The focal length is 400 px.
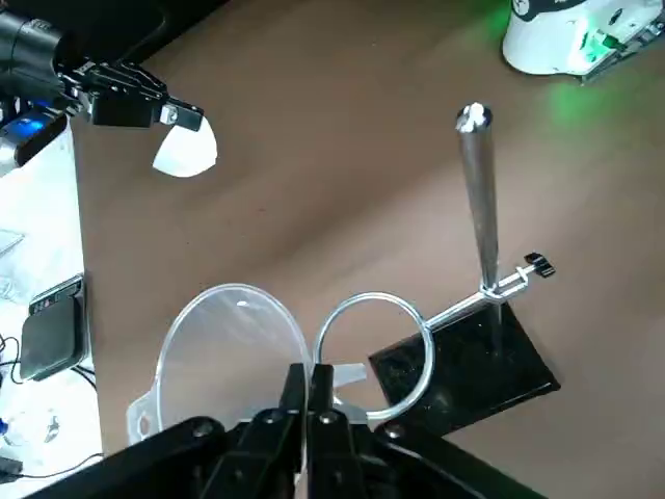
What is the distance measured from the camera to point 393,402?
0.545 m

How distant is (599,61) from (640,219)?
0.839 feet

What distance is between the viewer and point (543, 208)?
0.572 m

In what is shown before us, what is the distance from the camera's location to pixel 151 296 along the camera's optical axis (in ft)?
2.557

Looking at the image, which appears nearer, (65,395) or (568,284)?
(568,284)

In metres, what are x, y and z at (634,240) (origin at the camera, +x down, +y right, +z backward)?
(-0.019, 0.389, -0.517)

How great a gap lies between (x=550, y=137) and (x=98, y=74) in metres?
0.594

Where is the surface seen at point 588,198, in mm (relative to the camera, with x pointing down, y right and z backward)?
(-79, 353, -555)

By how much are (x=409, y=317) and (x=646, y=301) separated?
29.2 centimetres

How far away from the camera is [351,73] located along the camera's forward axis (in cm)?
79.3

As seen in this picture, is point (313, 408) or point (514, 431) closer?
point (313, 408)

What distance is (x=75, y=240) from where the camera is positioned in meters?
0.924

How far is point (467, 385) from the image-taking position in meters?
0.516

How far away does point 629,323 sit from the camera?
48.8 cm

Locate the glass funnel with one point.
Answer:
[231, 348]

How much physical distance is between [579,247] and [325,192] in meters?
0.401

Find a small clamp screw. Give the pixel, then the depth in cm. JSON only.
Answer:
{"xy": [537, 263], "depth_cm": 24.1}

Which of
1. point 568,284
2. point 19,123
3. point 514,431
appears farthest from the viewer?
point 568,284

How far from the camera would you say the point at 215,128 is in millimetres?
880
